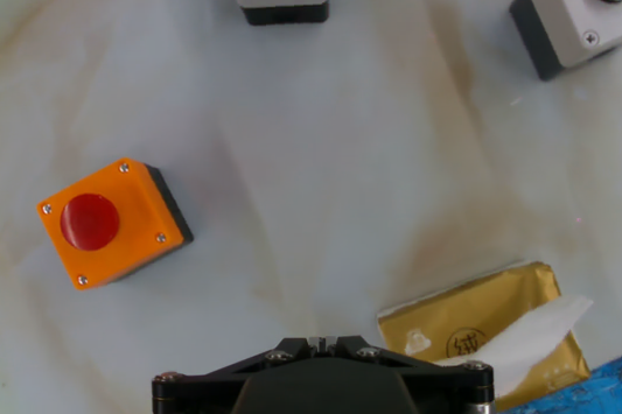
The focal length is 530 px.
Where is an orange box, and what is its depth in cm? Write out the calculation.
Position in the image: (113, 220)
Edges: (57, 250), (170, 193)
Span in pixels = √((170 − 57)² + (250 − 193)²) = 127 px
True span ≈ 9.3 cm
Depth = focal length × true span ÷ span in pixels = 530 × 9.3 ÷ 127 = 38.8 cm
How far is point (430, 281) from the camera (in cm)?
44.4
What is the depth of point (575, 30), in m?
0.369
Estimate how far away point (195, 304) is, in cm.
44.9
